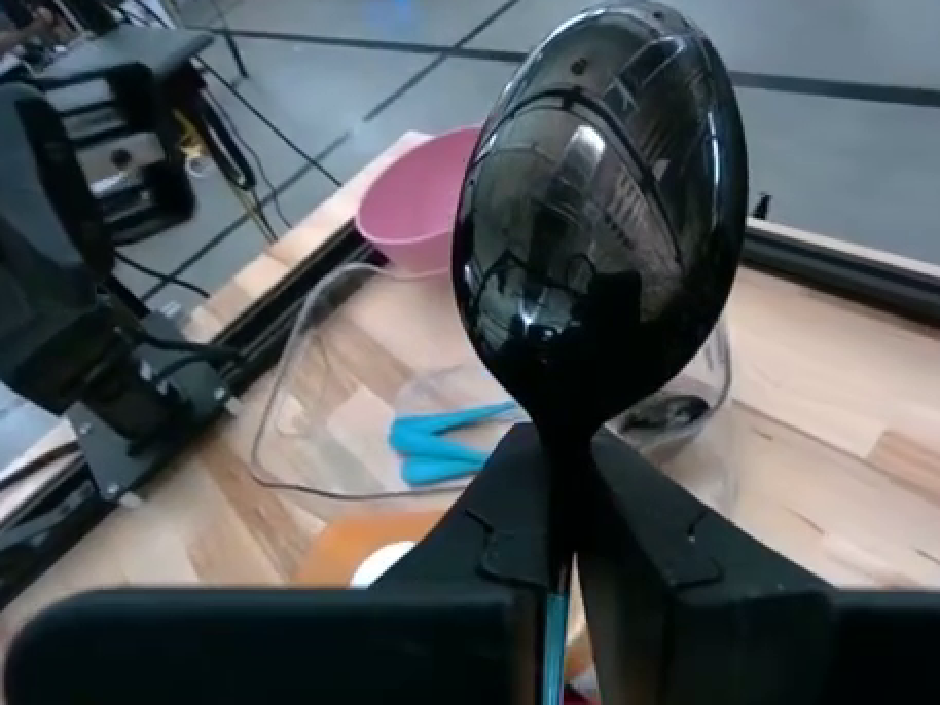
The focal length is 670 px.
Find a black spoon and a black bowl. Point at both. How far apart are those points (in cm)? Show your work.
Black spoon: at (601, 192), depth ≈ 8.6 cm
Black bowl: at (601, 233), depth ≈ 8.6 cm
Difference in the image plane ≈ 0.5 cm
Depth difference = 8.6 − 8.6 = 0.0 cm
Straight-line distance = √(difference in the image plane² + depth difference²) = √(0.5² + 0.0²) = 0.5 cm
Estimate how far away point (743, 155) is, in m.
0.09
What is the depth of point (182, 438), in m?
0.54
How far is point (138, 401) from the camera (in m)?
0.53
